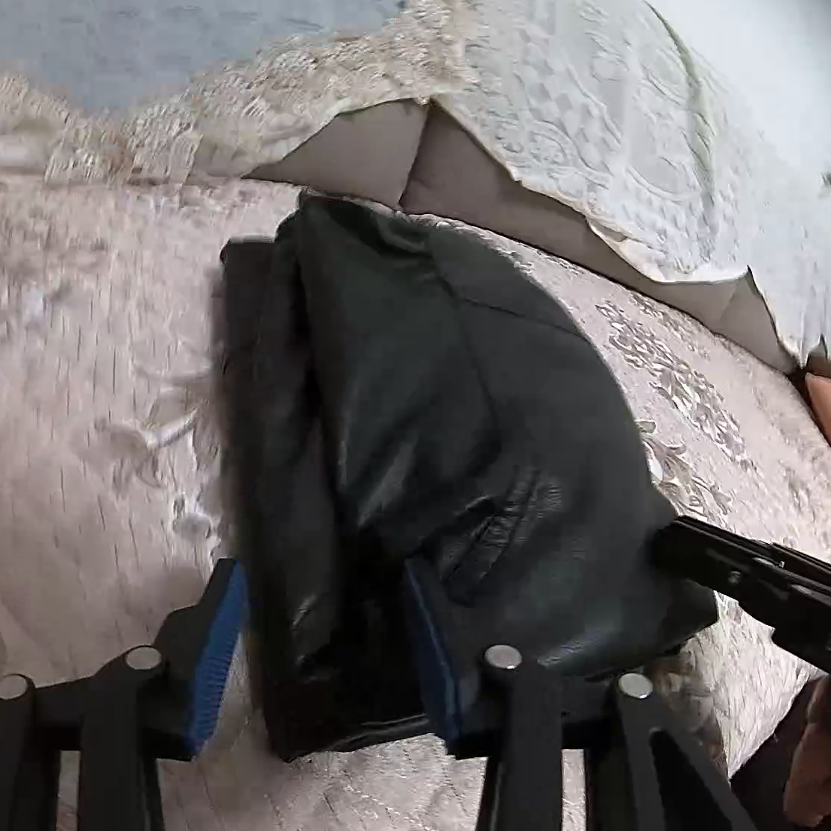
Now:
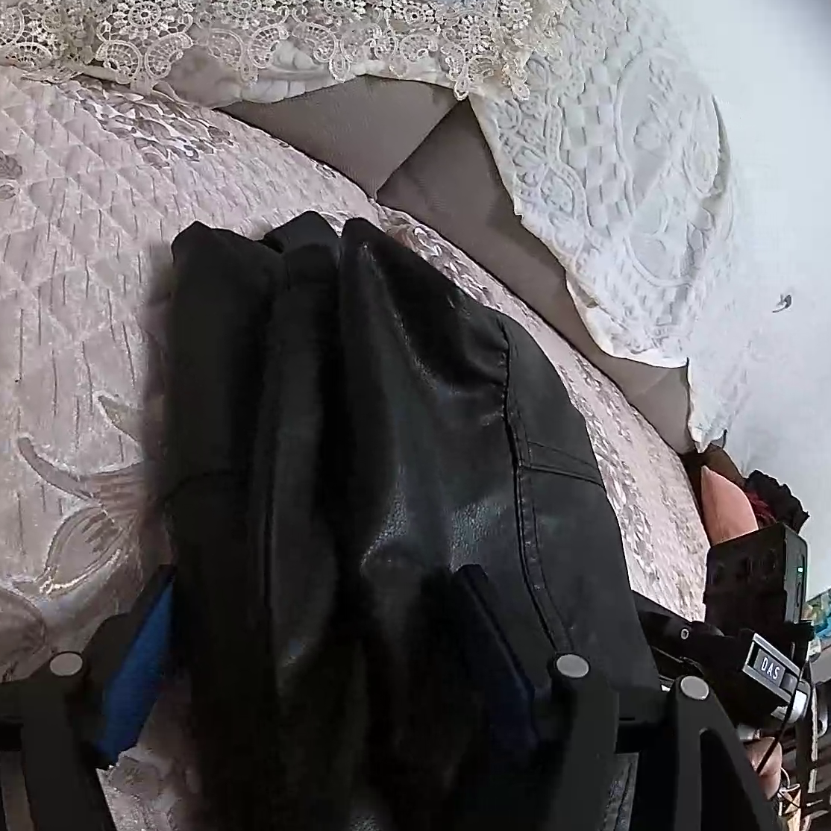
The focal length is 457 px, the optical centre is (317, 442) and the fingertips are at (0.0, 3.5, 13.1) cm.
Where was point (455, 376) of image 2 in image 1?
[391, 254]
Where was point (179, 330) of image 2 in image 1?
[225, 300]
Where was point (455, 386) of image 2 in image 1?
[392, 260]
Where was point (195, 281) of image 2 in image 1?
[235, 276]
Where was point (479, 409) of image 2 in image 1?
[415, 274]
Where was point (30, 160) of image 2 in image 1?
[113, 239]
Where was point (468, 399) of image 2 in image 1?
[405, 268]
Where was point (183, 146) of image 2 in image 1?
[221, 208]
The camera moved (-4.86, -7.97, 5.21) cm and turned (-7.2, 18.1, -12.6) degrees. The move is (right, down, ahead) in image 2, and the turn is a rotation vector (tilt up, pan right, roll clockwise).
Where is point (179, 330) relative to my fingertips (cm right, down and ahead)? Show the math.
Same point in image 1: (225, 300)
Lens distortion: small
With the camera's turn undone = (225, 300) rotated by (7.2, -18.1, 12.6) degrees = (98, 175)
Shift in y = 175 - 330 = -155 px
Pixels from centre = 175 - 442 = -267 px
Depth = (focal length * move down - pixels from centre * move ahead) / shift = (457 * (-7.97) - (-267) * 5.21) / (-155) = (-3642.29 - (-1391.07)) / (-155) = -2251.22 / (-155) = 14.5 cm
Right of the camera ≈ -4.6 cm
Down from the camera ≈ -3.7 cm
Offset = (right, down, depth) - fingertips = (-4.6, -3.7, 14.5) - (0.0, 3.5, 13.1) = (-4.6, -7.2, 1.4) cm
If I closed now, would that point be between the fingertips? no
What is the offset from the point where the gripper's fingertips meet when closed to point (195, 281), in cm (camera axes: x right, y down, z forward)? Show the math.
Same point in image 1: (235, 276)
Lens distortion: too large to triangulate
Estimated depth ≈ 14.4 cm
Right of the camera ≈ -4.1 cm
Down from the camera ≈ -5.4 cm
Offset = (right, down, depth) - fingertips = (-4.1, -5.4, 14.4) - (0.0, 3.5, 13.1) = (-4.1, -8.9, 1.3) cm
If I closed now, would that point be between the fingertips? no
